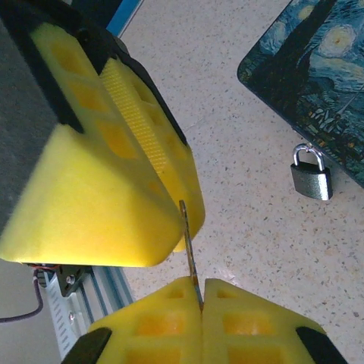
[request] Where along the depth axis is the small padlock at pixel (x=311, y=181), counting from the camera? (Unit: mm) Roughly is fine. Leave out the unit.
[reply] 233
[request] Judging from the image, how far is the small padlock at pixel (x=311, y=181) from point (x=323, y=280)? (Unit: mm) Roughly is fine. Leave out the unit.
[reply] 80
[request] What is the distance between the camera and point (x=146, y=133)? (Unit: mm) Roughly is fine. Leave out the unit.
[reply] 94
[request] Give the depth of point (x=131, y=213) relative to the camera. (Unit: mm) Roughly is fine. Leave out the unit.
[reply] 67
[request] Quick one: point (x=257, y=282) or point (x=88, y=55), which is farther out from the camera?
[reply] point (x=257, y=282)
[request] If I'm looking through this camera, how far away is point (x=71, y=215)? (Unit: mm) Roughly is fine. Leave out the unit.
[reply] 64
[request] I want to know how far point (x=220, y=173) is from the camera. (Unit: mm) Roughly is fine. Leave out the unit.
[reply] 325
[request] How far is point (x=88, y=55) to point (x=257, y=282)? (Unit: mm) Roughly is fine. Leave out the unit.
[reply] 234
